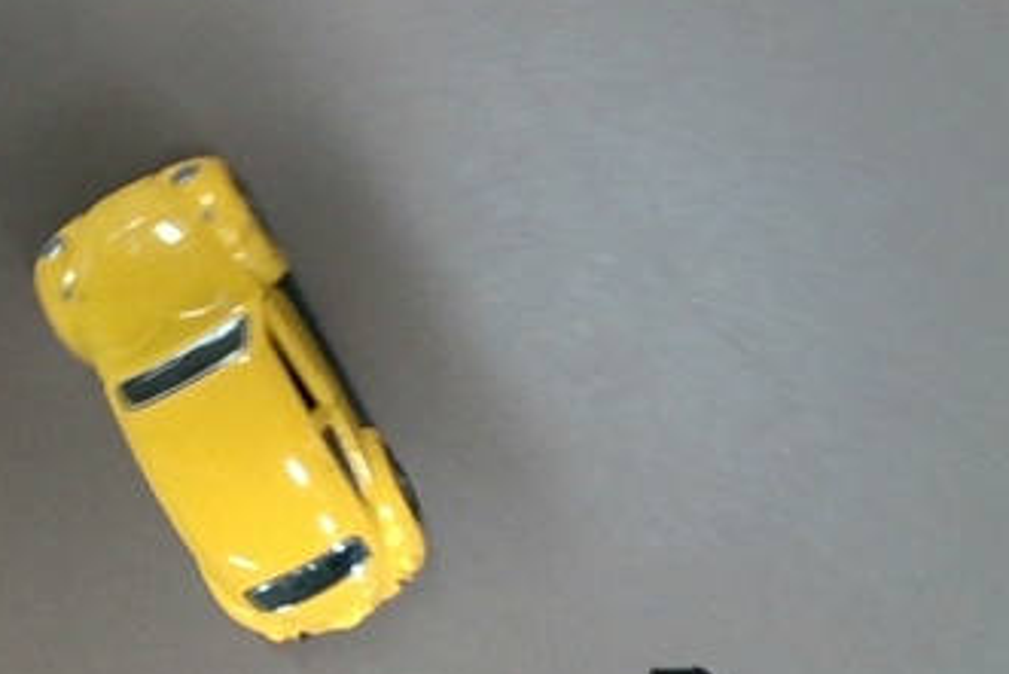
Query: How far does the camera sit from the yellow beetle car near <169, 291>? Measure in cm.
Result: 22cm.
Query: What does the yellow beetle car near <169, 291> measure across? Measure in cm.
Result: 4cm.
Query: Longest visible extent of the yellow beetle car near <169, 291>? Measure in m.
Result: 0.09m.
